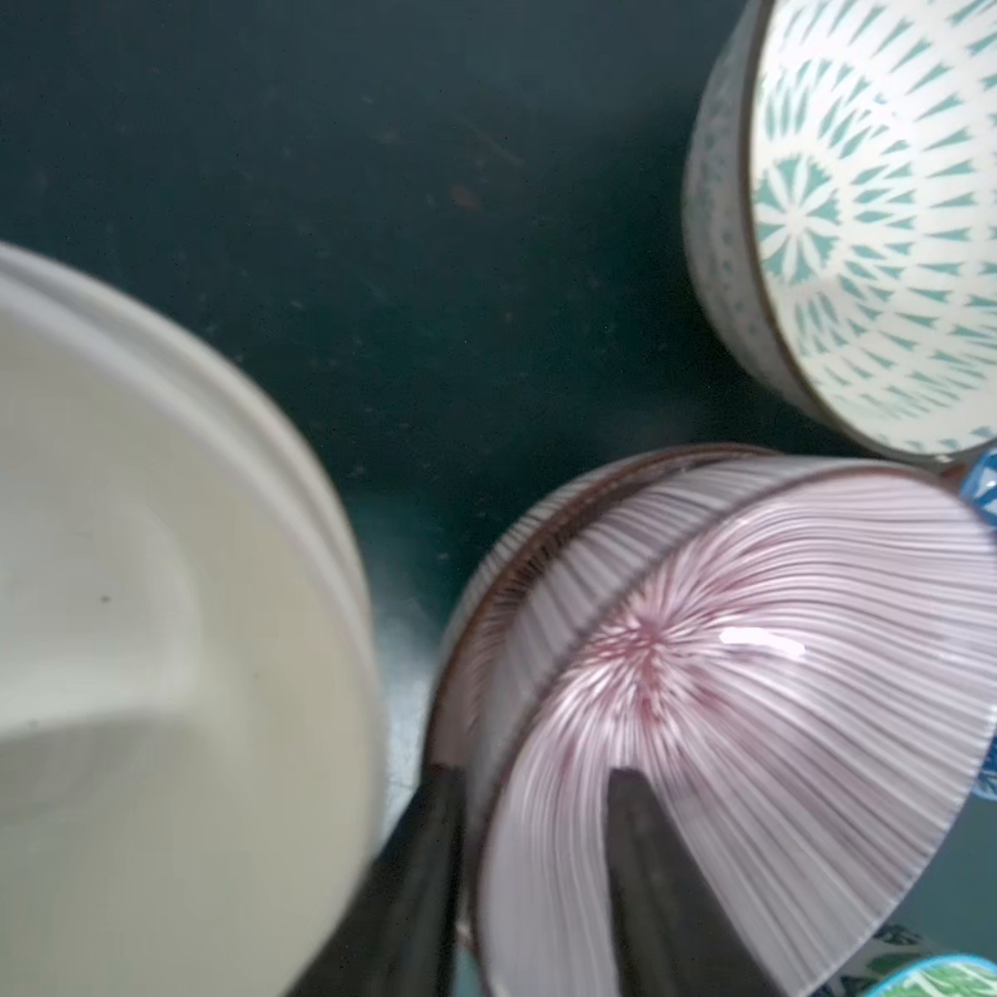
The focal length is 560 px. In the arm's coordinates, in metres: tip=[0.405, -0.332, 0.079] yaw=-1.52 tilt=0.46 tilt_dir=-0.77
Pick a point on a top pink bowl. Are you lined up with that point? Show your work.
Top pink bowl: pixel (740, 690)
Where the gripper would land: (460, 648)
Error right in the image ≈ 0.062 m
Error up in the image ≈ -0.004 m
Image right, in the arm's axes = (cos(yaw), sin(yaw)) = (cos(-1.52), sin(-1.52)) = (0.051, -0.999)
Image up, in the arm's axes = (-sin(yaw), cos(yaw)) = (0.999, 0.051)
Move = error right × image right + error up × image up = 0.062 × (0.051, -0.999) + (-0.004) × (0.999, 0.051) = (-0.001, -0.062) m
New position = tip + move = (0.405, -0.332) + (-0.001, -0.062) = (0.404, -0.394) m
Distance to move = √((-0.001)² + (-0.062)²) = 0.062 m
Lined up (within 0.02 m)? 0.062 ≥ 0.02, so no
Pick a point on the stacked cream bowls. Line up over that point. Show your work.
Stacked cream bowls: pixel (6, 562)
Where the gripper would land: (460, 648)
Error right in the image ≈ -0.092 m
Error up in the image ≈ 0.034 m
Image right, in the arm's axes = (cos(yaw), sin(yaw)) = (cos(-1.52), sin(-1.52)) = (0.051, -0.999)
Image up, in the arm's axes = (-sin(yaw), cos(yaw)) = (0.999, 0.051)
Move = error right × image right + error up × image up = -0.092 × (0.051, -0.999) + 0.034 × (0.999, 0.051) = (0.029, 0.094) m
New position = tip + move = (0.405, -0.332) + (0.029, 0.094) = (0.434, -0.238) m
Distance to move = √(0.029² + 0.094²) = 0.098 m
Lined up already (within 0.02 m)? 0.098 ≥ 0.02, so no
